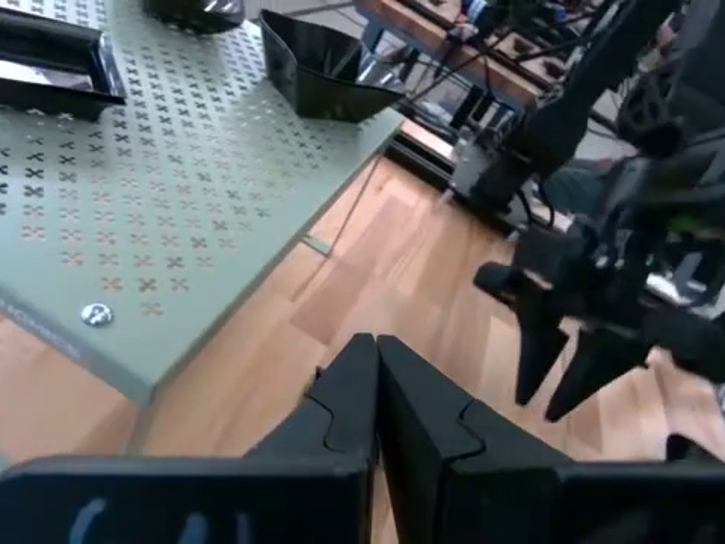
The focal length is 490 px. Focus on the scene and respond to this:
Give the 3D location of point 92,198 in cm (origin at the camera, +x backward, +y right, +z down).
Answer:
(-17.8, -10.2, -2.8)

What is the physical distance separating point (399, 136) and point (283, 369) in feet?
1.487

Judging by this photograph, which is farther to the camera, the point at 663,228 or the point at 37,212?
the point at 663,228

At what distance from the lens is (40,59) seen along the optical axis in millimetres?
208

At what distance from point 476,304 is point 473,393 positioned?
0.126 m

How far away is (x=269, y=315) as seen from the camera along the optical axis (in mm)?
383

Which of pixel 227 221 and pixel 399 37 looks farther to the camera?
pixel 399 37

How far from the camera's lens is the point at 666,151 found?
1.163ft

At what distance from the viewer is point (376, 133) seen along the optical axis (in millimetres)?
342

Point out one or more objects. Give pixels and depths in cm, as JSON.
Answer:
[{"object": "stand", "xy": [153, 197], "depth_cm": 19.4}]

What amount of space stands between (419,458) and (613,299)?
31.9cm

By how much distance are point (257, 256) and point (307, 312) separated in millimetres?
210

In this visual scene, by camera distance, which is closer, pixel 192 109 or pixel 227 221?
pixel 227 221

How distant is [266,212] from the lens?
221 millimetres

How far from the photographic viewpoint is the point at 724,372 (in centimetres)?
31.6

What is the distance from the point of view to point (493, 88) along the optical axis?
1473 millimetres

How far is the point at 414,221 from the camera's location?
0.593 m

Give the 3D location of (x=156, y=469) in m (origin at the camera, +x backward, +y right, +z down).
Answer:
(-0.033, -0.014, 0.014)
